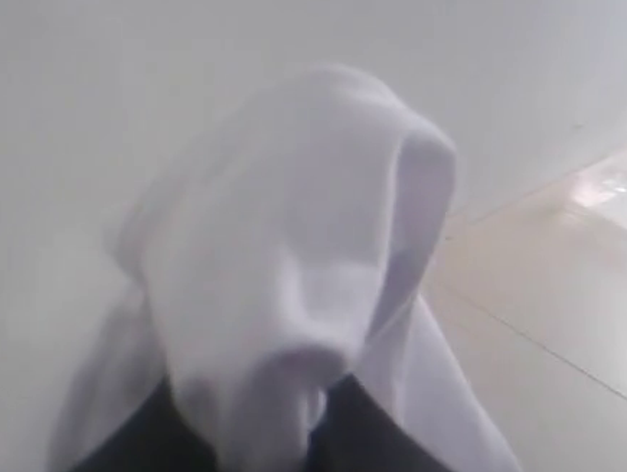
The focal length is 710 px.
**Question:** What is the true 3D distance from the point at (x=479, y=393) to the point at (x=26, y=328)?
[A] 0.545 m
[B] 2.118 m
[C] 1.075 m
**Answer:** A

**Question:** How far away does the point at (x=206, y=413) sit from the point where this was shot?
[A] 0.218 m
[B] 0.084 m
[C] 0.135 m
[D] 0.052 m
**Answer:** B

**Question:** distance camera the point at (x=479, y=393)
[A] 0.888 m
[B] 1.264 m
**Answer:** A

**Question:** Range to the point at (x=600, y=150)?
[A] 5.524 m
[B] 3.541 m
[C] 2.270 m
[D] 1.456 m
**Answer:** D

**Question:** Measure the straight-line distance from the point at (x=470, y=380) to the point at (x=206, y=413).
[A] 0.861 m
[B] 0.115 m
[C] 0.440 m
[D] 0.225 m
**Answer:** A

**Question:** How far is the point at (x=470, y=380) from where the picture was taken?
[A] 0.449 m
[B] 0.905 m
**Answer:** B

